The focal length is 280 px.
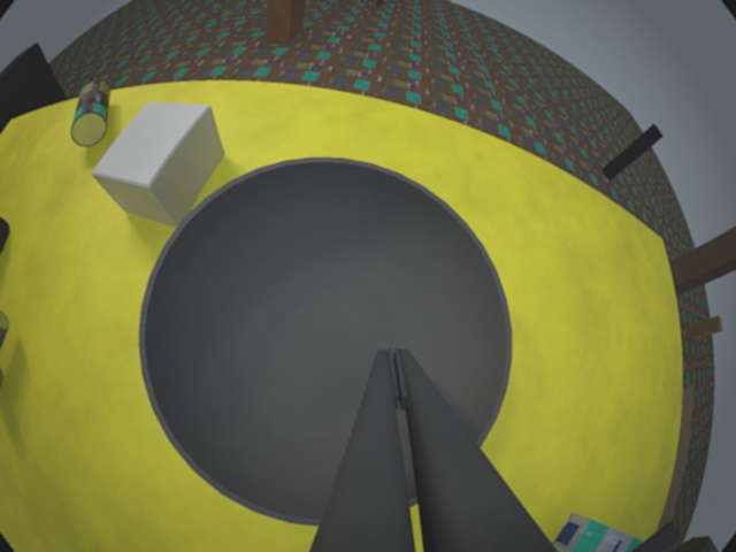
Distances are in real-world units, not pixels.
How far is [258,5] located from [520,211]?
2.891 meters

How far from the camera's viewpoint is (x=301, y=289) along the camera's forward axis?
12.1cm

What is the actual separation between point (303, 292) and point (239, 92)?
0.166 meters

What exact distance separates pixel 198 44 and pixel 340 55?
1032mm

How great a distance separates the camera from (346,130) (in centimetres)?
16.4

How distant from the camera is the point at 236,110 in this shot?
15.6 cm

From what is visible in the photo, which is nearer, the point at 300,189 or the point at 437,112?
the point at 300,189

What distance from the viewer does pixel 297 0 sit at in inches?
39.81

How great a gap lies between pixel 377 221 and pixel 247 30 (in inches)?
86.62

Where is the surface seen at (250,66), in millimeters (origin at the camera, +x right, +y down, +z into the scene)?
(-637, -1134, 1112)

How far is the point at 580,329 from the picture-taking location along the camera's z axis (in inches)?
5.88

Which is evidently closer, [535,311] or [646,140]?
[535,311]

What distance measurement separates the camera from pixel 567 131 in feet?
4.961

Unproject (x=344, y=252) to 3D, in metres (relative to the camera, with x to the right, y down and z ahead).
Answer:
(-0.011, -0.011, 0.130)

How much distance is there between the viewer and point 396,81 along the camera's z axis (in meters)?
1.236

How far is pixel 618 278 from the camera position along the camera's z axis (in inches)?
6.94

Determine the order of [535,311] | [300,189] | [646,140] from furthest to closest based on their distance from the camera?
[646,140], [535,311], [300,189]
